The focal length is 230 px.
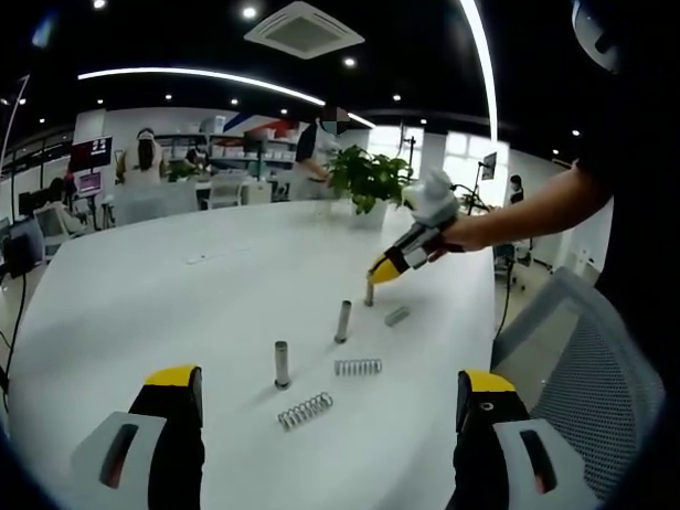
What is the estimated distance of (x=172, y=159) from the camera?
3593 mm

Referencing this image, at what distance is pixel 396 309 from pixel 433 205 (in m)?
0.176

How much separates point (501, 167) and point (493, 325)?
519.2 centimetres

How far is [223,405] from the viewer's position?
0.164 metres

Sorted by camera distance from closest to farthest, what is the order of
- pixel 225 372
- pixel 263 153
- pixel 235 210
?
pixel 225 372 < pixel 235 210 < pixel 263 153

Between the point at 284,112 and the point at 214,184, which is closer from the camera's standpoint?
the point at 214,184

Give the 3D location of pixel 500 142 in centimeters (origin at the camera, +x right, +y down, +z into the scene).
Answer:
(348.9, -246.9, 376.8)

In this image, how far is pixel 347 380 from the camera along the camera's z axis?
0.223m

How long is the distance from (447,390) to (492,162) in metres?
3.200

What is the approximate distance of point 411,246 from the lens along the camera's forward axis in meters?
0.336

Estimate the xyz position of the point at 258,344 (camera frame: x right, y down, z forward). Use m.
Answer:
(-0.097, 0.108, 0.255)

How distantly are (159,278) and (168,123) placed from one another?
5.112 meters

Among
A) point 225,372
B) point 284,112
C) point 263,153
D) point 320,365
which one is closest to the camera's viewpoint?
point 225,372

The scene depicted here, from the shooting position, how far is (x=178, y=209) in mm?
940

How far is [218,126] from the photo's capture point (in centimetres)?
403.7

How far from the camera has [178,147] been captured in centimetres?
359.4

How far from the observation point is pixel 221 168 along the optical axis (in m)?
4.384

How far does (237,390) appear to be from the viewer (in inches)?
7.31

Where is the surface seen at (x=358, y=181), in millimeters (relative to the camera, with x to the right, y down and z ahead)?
(70, -280, 861)

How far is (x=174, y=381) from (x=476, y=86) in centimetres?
458.7

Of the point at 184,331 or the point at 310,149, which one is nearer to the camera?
the point at 184,331

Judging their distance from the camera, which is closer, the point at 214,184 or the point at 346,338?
the point at 346,338

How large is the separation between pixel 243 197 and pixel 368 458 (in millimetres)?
3185
